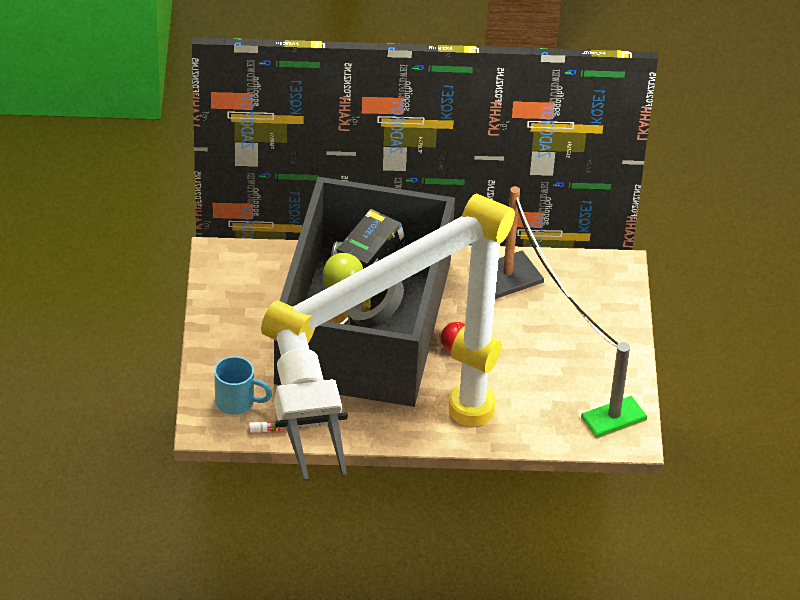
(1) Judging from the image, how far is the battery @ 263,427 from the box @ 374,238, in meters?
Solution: approximately 0.43 m
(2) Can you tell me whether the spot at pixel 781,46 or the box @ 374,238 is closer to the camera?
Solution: the box @ 374,238
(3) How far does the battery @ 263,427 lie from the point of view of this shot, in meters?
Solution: approximately 4.86 m
